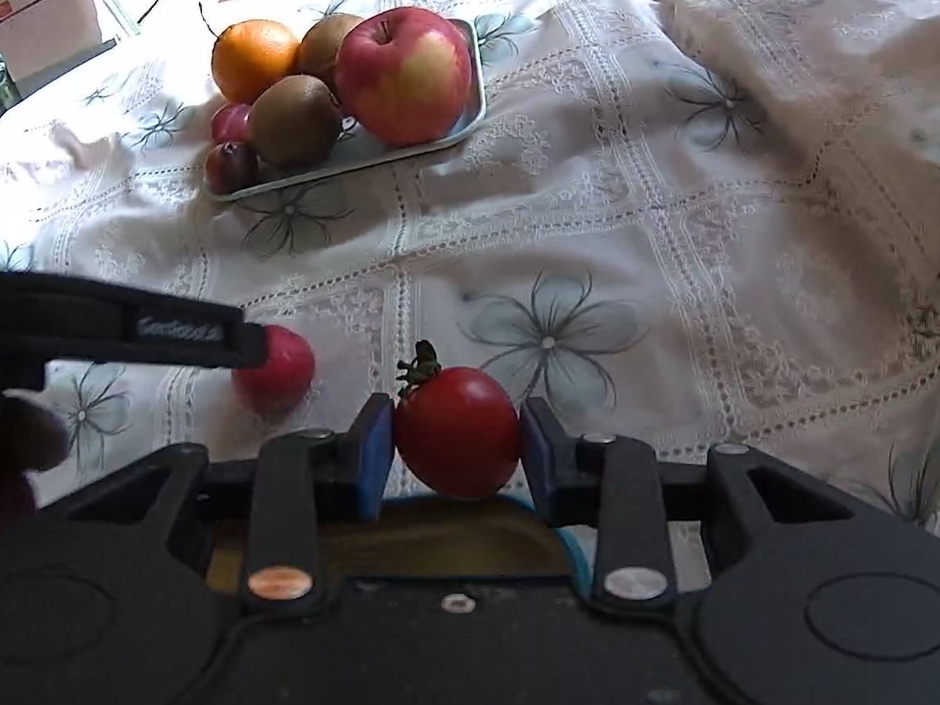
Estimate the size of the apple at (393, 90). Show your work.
True size ≈ 7.3 cm
Edge pixels: (371, 133), (436, 13)
Size in pixels = √((436 − 371)² + (133 − 13)²) = 136 px
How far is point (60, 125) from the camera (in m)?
0.474
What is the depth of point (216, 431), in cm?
27.5
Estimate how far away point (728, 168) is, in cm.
29.1
